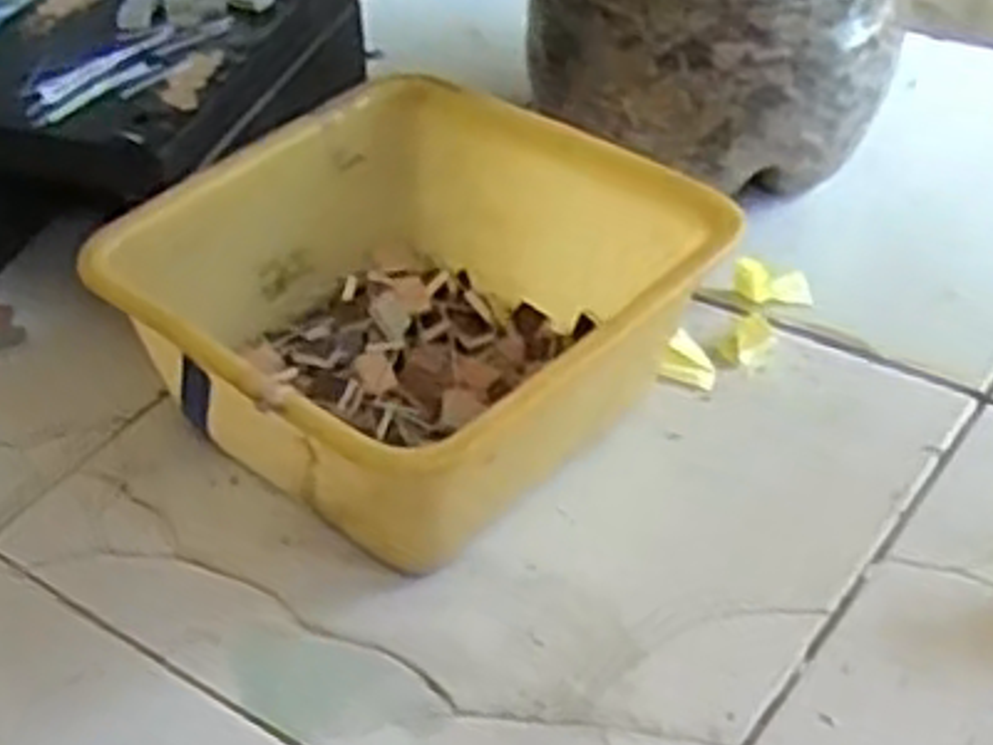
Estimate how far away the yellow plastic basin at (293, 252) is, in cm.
78.2
